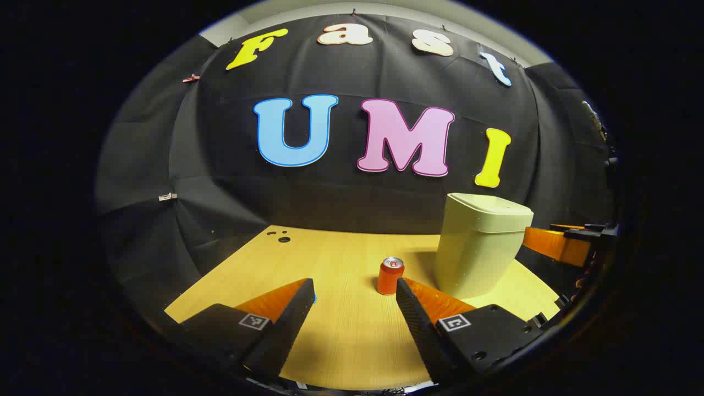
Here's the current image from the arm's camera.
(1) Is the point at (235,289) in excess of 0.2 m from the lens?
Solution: yes
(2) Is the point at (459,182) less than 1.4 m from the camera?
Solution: yes
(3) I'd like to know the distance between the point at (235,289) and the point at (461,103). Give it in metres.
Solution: 1.022
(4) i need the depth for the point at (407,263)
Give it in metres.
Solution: 0.556
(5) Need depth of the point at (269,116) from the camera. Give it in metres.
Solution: 0.558
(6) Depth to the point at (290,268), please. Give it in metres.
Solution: 0.503
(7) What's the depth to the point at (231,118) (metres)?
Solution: 0.553
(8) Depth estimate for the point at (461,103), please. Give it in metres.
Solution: 0.468
